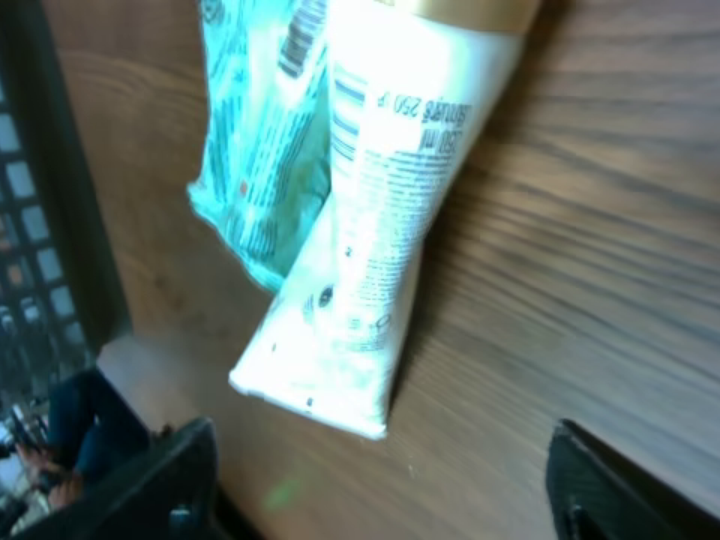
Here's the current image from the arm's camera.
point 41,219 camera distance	414 mm.
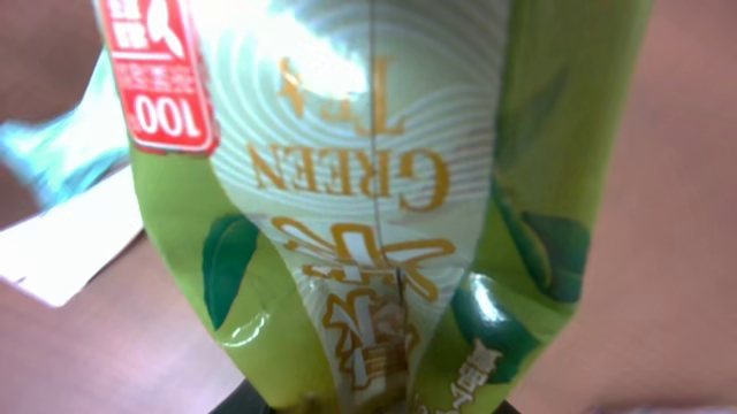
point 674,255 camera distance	328 mm.
